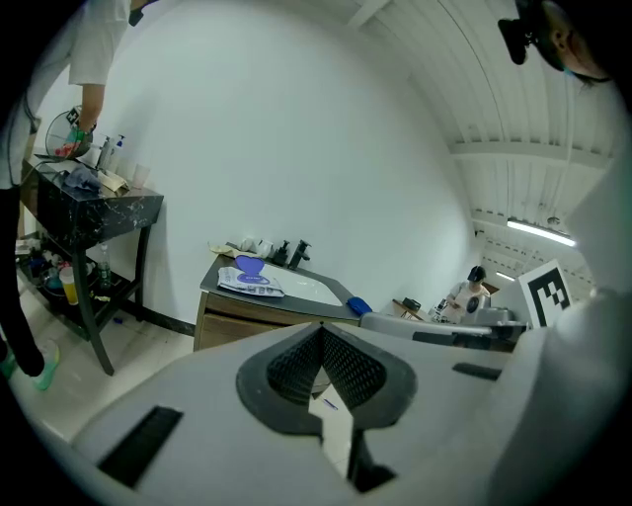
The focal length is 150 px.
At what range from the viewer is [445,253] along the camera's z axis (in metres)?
1.867

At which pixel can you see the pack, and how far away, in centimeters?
(251, 284), 43.6 centimeters

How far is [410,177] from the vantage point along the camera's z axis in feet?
3.760

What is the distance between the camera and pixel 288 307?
48.2cm

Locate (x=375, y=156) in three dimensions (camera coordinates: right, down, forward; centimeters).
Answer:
(42.5, -69.6, 95.2)

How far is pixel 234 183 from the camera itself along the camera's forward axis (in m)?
0.677

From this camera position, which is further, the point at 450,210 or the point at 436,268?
the point at 436,268

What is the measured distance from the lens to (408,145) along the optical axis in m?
1.040

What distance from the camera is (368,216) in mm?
1083

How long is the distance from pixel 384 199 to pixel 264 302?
1120 mm

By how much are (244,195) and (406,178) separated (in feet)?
4.227

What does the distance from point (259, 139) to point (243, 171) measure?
19.3 centimetres

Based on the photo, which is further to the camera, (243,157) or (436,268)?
(436,268)

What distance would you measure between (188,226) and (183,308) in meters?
0.537

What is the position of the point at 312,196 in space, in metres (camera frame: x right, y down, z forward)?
(-0.033, -0.331, 0.868)

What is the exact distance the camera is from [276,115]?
63.9 centimetres

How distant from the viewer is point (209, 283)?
0.366m

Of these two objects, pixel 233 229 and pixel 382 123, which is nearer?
pixel 233 229
